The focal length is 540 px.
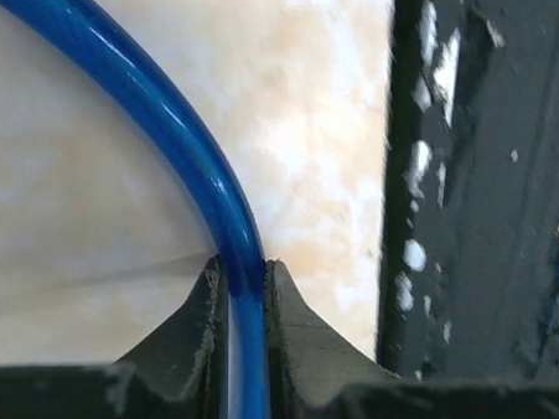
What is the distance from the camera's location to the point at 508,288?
0.637 ft

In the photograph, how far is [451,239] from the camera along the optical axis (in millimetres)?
175

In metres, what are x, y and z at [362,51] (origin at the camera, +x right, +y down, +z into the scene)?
(0.020, -0.039, 0.133)

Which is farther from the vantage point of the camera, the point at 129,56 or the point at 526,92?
the point at 526,92

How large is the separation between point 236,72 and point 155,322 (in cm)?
7.7

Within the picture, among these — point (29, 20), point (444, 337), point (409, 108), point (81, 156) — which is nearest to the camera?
point (29, 20)

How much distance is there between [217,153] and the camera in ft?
0.42

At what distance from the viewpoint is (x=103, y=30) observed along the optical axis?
0.11 meters

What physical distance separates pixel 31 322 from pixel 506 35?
0.485 ft

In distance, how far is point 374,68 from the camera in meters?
0.14

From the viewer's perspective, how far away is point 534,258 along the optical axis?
190mm

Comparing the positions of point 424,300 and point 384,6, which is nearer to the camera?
point 384,6

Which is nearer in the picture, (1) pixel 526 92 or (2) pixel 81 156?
(2) pixel 81 156

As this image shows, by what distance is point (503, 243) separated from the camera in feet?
0.60

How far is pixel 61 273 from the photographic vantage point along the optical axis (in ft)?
0.45

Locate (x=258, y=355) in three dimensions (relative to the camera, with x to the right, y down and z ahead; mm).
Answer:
(-6, 43, 158)

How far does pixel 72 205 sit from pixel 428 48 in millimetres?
97

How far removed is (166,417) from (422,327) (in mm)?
163

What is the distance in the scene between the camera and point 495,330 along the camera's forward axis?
204mm

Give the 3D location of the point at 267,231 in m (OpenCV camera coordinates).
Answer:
(-0.004, 0.006, 0.152)

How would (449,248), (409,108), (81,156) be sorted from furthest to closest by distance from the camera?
(449,248) > (409,108) > (81,156)

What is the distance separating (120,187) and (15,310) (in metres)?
0.05

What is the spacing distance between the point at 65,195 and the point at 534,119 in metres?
0.13
